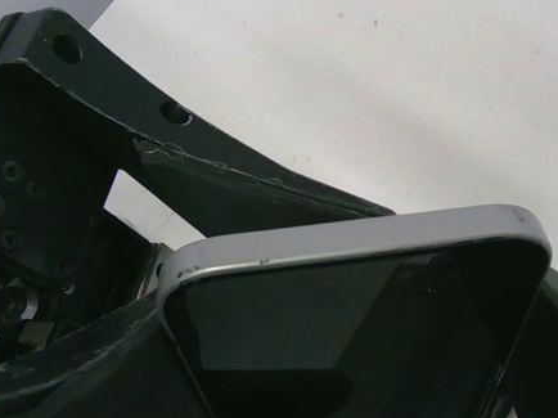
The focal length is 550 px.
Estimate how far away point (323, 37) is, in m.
0.480
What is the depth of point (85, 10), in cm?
64.9
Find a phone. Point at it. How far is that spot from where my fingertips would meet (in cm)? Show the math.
Where the fingertips would meet: at (350, 250), depth ≈ 14.9 cm
Phone: at (343, 323), depth ≈ 10.6 cm
Forward = object depth - fingertip depth = 10.6 - 14.9 = -4.3 cm
Right of the fingertips ≈ -0.1 cm
Down from the fingertips ≈ 0.9 cm
Distance = √(forward² + right² + down²) = √((-4.3)² + (-0.1)² + 0.9²) = 4.4 cm
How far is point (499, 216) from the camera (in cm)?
9.9
